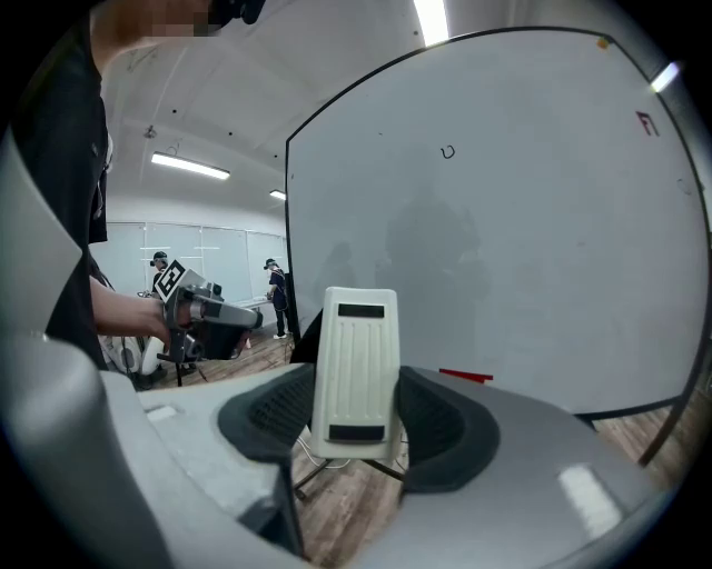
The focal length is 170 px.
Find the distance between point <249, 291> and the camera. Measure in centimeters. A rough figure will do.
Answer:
397 cm
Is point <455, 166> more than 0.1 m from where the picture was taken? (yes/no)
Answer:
yes
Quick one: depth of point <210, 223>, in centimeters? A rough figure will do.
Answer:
296 cm
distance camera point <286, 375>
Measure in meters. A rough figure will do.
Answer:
0.08 m
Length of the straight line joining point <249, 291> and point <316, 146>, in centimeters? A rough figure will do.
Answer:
443 cm
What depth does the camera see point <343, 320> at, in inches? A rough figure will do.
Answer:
4 in
